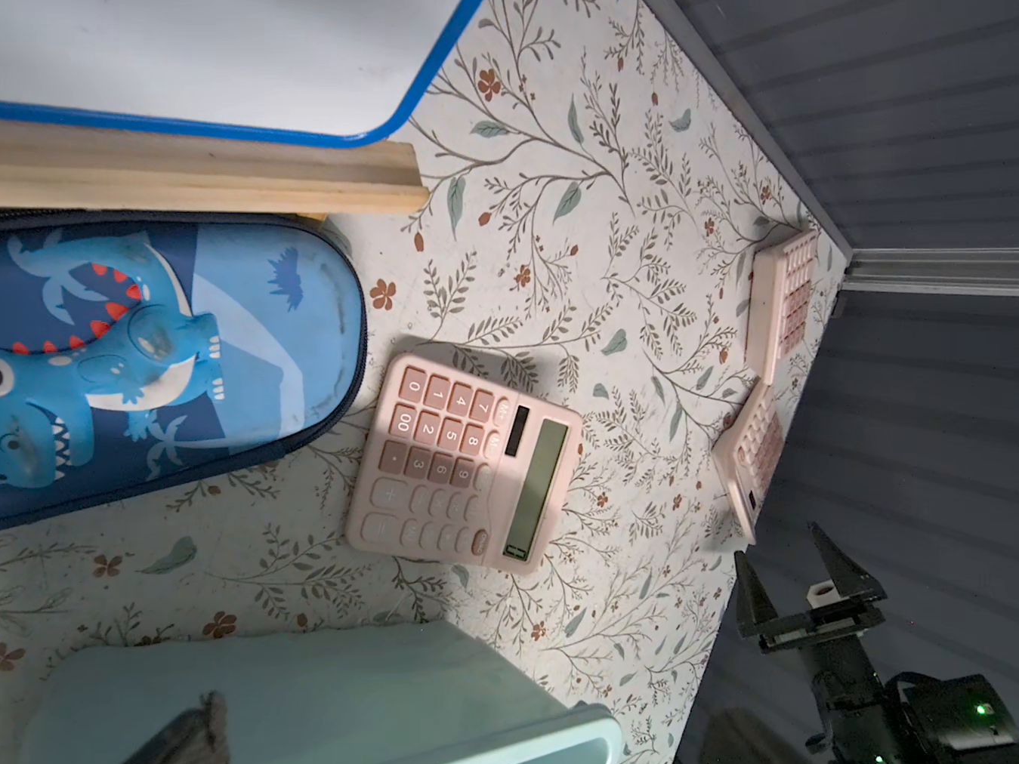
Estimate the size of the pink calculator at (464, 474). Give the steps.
True size ≈ 11.6 cm
Opposite edges: (440, 559), (492, 382)
Size in the image = √((492 - 440)² + (559 - 382)²) = 184 px
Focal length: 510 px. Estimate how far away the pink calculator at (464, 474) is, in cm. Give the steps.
Depth = focal length × true size / size in the image = 510 × 11.6 / 184 = 32.2 cm
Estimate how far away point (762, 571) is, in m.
0.736
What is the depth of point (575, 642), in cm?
49.9
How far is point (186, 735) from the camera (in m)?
0.089
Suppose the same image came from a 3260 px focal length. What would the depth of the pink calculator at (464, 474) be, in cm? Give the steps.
Depth = focal length × true size / size in the image = 3260 × 11.6 / 184 = 205.5 cm
